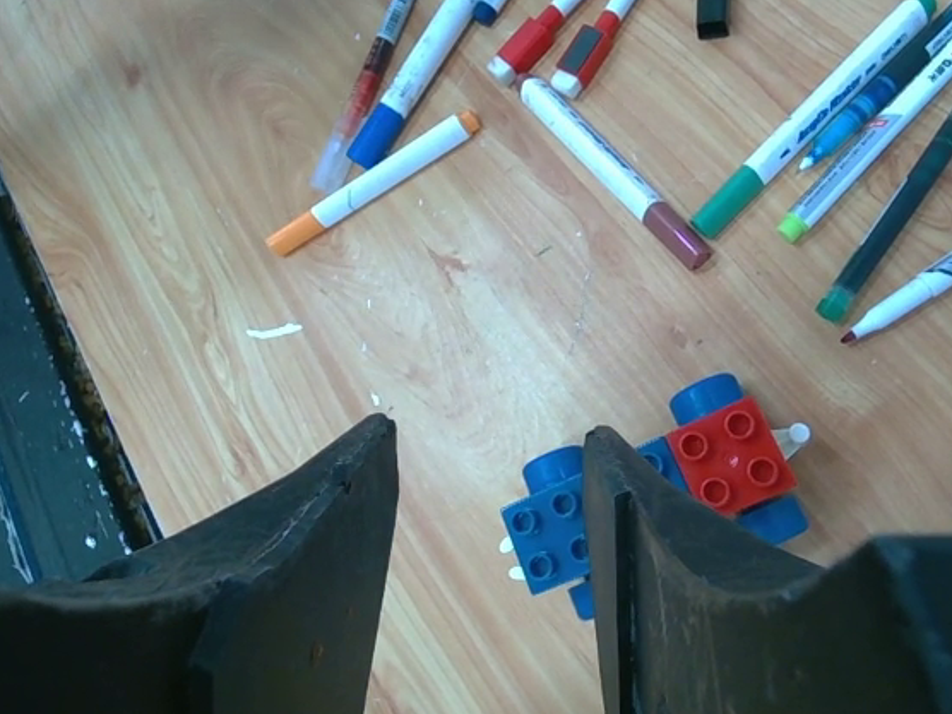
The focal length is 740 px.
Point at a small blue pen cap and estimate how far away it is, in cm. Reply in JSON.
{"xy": [375, 139], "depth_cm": 35.5}
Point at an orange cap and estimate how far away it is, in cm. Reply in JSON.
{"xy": [295, 235], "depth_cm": 36.7}
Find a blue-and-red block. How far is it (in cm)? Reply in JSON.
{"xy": [718, 458], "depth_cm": 23.6}
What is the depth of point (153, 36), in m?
0.45
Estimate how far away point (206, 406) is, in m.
0.38
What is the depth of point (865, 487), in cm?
26.2
